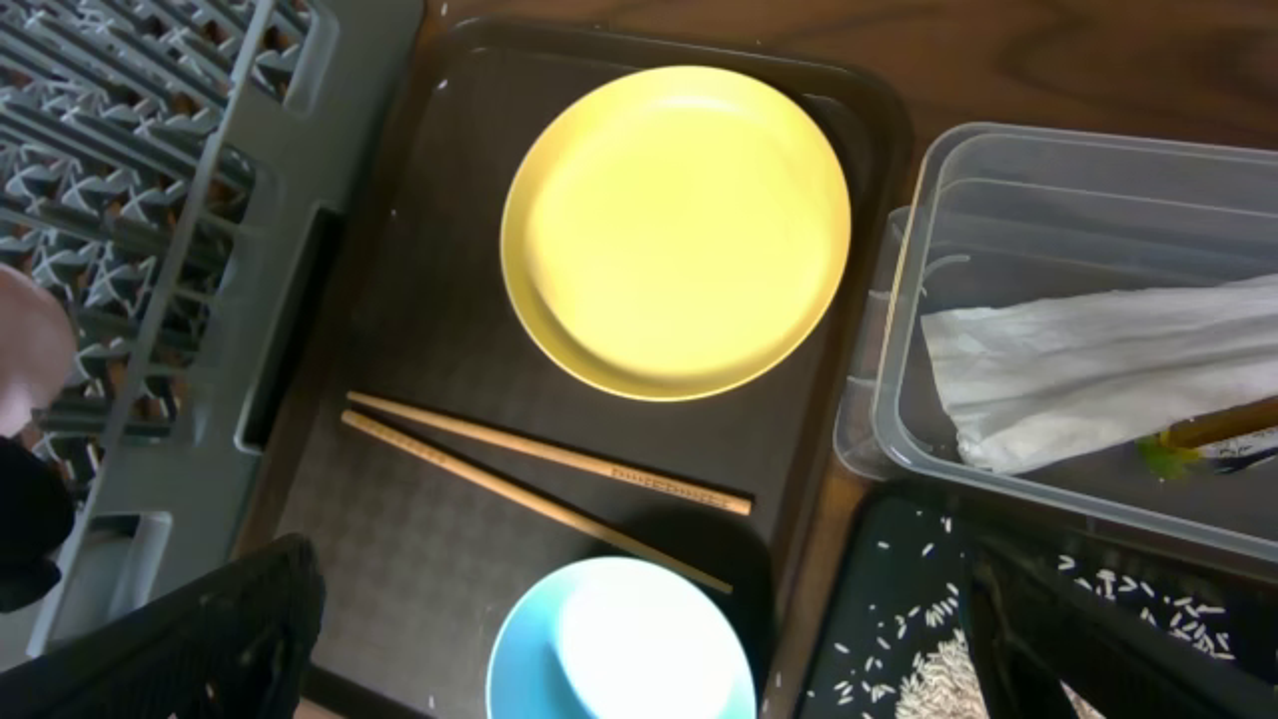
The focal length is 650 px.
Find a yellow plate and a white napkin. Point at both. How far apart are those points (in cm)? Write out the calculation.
Yellow plate: at (675, 222), depth ≈ 36.2 cm
White napkin: at (1071, 372), depth ≈ 29.0 cm
Difference across the image ≈ 19.2 cm
Depth difference = 36.2 - 29.0 = 7.2 cm
Distance = sqrt(difference across the image^2 + depth difference^2) = sqrt(19.2^2 + 7.2^2) = 20.5 cm
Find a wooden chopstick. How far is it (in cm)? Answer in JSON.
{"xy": [711, 498], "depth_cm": 33.1}
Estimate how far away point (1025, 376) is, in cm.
29.5
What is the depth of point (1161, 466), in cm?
27.8
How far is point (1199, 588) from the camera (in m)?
0.281
